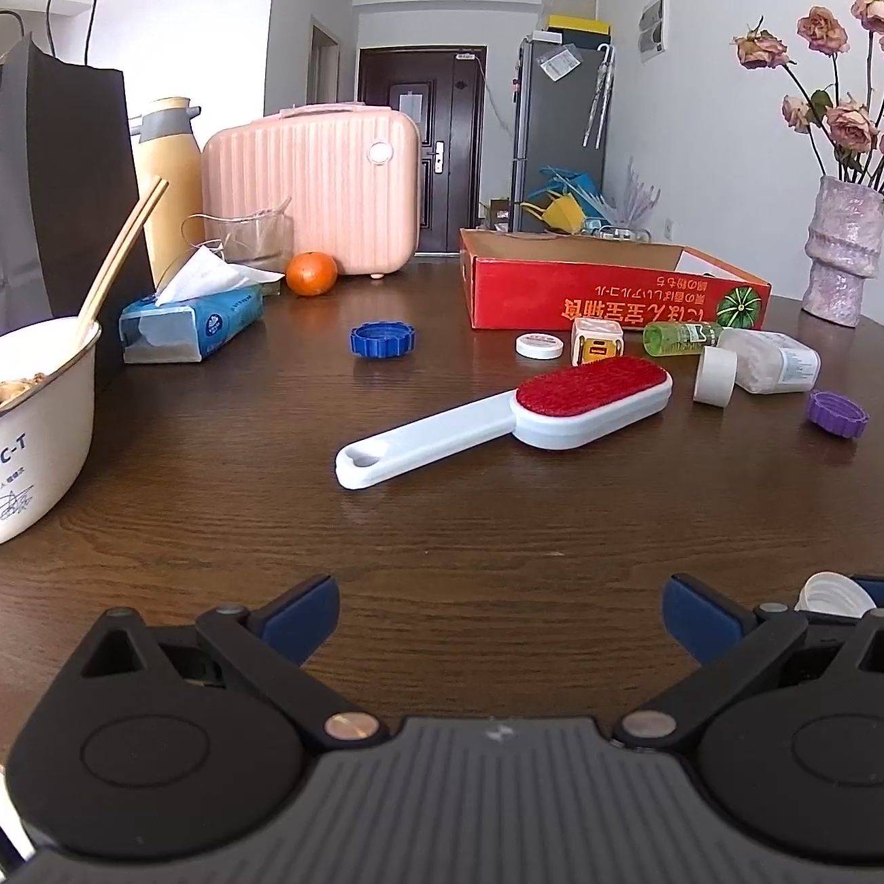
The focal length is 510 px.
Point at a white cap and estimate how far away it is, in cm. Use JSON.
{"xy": [533, 345], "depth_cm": 42.4}
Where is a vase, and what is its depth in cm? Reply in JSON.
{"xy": [843, 247], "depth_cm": 62.5}
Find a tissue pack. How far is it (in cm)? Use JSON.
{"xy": [185, 330], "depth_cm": 37.7}
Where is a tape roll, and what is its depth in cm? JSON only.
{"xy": [715, 381], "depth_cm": 34.7}
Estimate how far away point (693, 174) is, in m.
1.634
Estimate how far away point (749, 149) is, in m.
1.228
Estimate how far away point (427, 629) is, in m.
0.186
